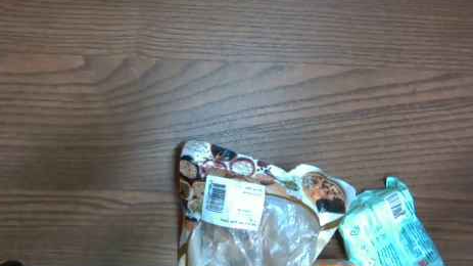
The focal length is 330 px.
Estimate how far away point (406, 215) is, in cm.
31.3
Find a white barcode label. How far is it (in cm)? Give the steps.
Pixel: (234, 197)
Endpoints: (204, 198), (263, 209)
Span in pixels = √((263 − 204)² + (209 − 198)²) = 60 px
Actual span ≈ 4.8 cm
Depth = focal length × actual span / span in pixels = 330 × 4.8 / 60 = 26.4 cm
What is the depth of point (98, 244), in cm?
30.8
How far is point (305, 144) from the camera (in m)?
0.32
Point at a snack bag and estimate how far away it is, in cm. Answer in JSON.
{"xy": [388, 244], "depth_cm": 31.2}
